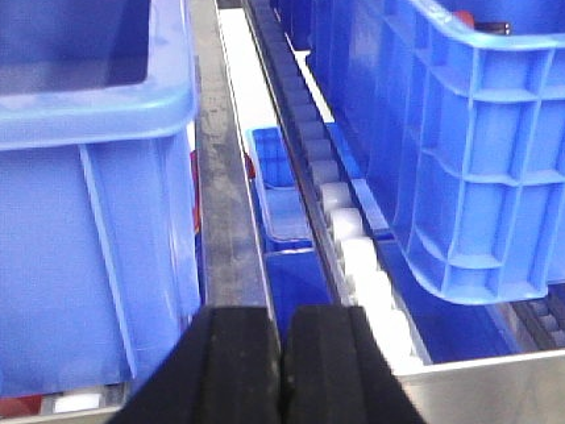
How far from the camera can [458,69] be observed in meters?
0.32

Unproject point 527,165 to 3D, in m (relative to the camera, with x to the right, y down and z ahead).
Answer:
(0.124, -0.024, 0.333)

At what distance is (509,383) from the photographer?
33.6 centimetres

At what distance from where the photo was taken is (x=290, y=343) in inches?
4.10

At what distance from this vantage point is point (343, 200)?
1.605 feet

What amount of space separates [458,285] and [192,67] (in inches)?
8.14

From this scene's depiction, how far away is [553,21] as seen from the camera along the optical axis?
729mm

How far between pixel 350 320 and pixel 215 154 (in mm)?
395

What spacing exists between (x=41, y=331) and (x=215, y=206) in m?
0.16

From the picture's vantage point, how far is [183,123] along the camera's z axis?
246 millimetres

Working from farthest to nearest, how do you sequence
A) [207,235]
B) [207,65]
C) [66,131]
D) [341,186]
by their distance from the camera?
[207,65]
[341,186]
[207,235]
[66,131]

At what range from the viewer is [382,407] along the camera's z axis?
0.284 feet

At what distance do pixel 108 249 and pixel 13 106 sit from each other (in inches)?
2.93

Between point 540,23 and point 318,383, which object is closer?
point 318,383

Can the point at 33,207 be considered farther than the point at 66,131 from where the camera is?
Yes

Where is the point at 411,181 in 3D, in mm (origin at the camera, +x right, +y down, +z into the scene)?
(79, -19, 398)

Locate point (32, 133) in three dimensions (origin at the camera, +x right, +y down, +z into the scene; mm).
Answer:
(-90, -28, 232)

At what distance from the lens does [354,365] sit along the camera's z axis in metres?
0.10

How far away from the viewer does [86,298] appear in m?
0.30

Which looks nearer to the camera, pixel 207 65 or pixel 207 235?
pixel 207 235

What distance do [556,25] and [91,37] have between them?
0.51m

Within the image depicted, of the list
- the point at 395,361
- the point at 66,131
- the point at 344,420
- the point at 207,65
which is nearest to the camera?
the point at 344,420

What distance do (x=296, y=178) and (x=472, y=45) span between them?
0.893 ft
